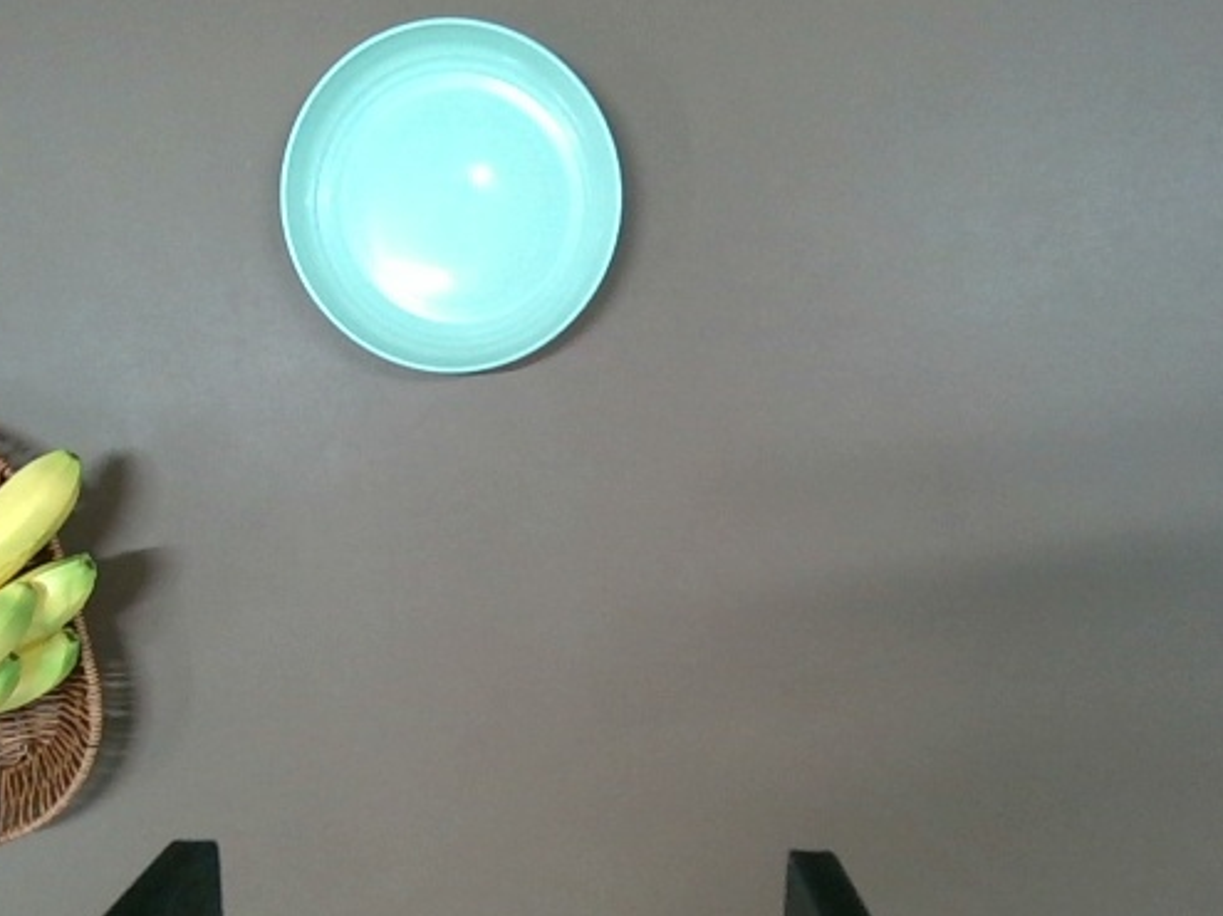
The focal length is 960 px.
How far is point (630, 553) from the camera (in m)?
0.61
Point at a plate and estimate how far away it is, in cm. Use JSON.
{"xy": [449, 164], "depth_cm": 56.9}
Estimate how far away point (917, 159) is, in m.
0.56
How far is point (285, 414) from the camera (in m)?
0.60
